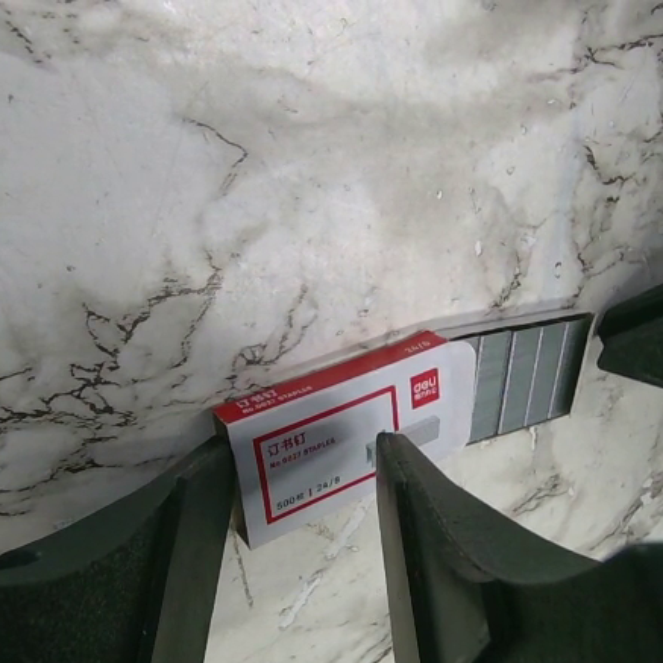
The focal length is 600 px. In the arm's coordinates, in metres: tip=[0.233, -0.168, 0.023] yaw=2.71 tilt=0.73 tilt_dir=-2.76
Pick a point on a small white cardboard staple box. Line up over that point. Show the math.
Small white cardboard staple box: at (301, 436)
Going straight down, the gripper lands at: (297, 441)
Error right in the picture ≈ 0.001 m
Error up in the picture ≈ 0.002 m
Picture right, in the arm's axes = (cos(yaw), sin(yaw)) = (cos(2.71), sin(2.71)) = (-0.908, 0.418)
Picture up, in the arm's axes = (-sin(yaw), cos(yaw)) = (-0.418, -0.908)
Move = error right * picture right + error up * picture up = 0.001 * (-0.908, 0.418) + 0.002 * (-0.418, -0.908) = (-0.002, -0.001) m
New position = tip + move = (0.233, -0.168) + (-0.002, -0.001) = (0.231, -0.169) m
Distance to move = sqrt((-0.002)^2 + (-0.001)^2) = 0.002 m
Already lined up (within 0.02 m)? 0.002 < 0.02, so yes
